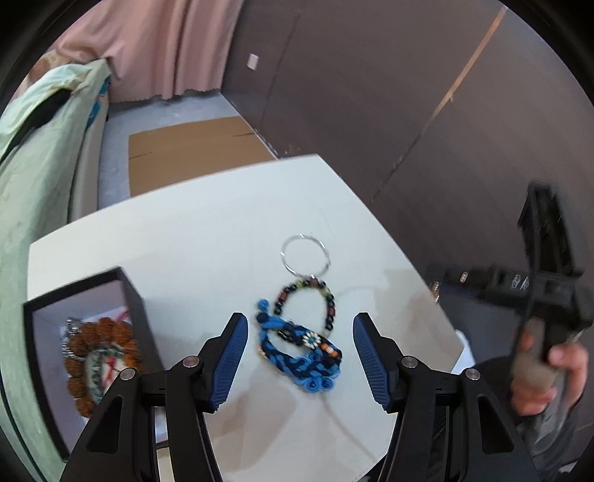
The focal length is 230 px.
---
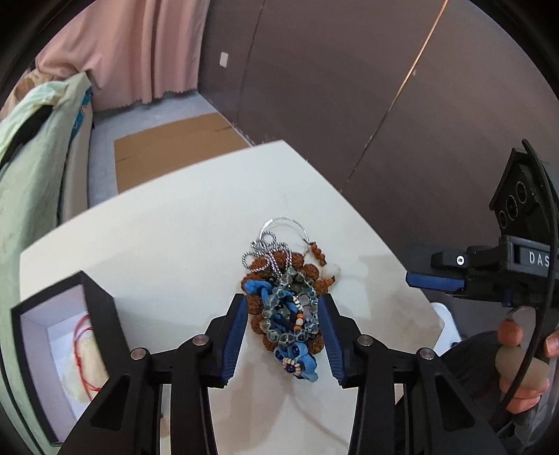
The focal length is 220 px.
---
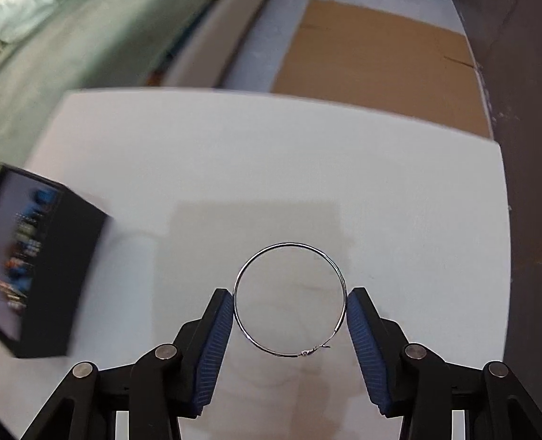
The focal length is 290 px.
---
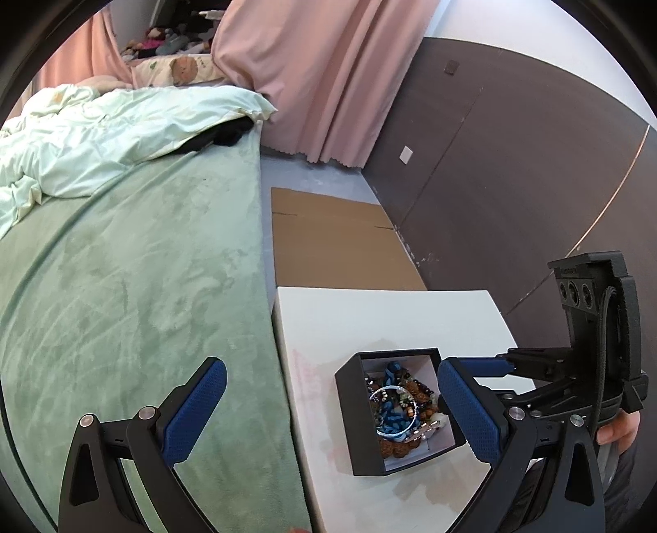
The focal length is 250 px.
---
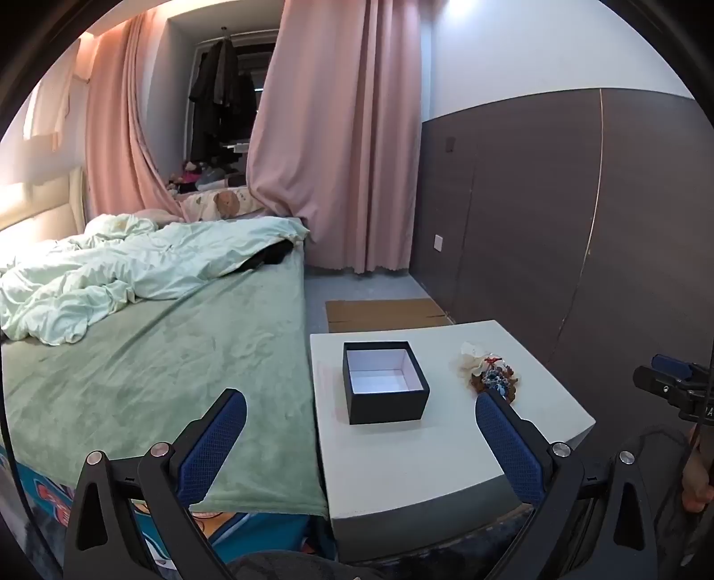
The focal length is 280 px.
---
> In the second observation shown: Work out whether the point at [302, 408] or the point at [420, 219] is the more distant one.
The point at [420, 219].
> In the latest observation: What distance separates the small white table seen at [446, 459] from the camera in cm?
29.9 cm.
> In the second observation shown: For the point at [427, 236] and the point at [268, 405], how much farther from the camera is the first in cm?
36.6 cm.
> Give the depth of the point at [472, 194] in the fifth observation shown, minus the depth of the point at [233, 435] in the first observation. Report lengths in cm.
107.5 cm.
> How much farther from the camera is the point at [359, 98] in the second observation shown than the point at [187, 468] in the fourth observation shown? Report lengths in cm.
33.6 cm.
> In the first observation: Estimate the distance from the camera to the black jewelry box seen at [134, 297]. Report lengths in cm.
13.3 cm.
